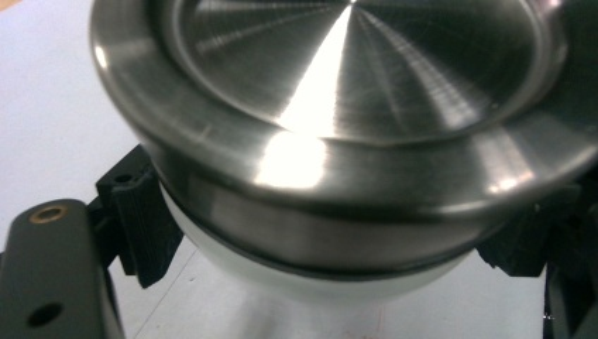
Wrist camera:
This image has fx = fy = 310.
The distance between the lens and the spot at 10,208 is 8 inches.
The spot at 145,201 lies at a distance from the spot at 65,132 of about 8 inches.
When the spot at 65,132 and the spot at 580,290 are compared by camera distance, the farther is the spot at 65,132.
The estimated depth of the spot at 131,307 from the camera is 7 inches.
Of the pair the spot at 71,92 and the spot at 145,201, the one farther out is the spot at 71,92.
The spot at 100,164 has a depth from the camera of 8 inches.
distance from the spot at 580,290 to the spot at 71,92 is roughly 12 inches
